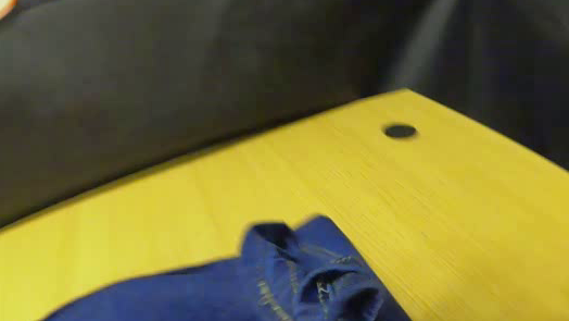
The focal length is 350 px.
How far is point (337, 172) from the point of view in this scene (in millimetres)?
473

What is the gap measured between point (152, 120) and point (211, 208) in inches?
6.66

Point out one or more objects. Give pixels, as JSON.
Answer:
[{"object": "table", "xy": [494, 233]}]

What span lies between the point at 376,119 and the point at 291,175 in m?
0.225

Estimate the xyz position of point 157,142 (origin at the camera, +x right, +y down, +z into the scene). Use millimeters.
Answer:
(-188, -34, 490)

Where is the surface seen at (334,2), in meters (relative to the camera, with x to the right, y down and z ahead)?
(0.071, -0.294, 0.511)

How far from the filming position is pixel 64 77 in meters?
0.383

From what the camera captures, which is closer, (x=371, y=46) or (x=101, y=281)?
(x=101, y=281)

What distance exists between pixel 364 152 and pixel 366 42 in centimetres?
24.2

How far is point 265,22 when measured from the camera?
18.54 inches

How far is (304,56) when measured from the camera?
53.4 cm

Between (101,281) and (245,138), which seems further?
(245,138)

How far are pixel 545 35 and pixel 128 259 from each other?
2.820 ft

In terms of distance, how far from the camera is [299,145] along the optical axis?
54.2cm

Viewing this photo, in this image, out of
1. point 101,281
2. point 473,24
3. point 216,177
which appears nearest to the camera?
point 101,281

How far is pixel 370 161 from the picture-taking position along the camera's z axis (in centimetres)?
48.9

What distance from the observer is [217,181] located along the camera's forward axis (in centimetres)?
48.1

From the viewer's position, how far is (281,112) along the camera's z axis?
570mm
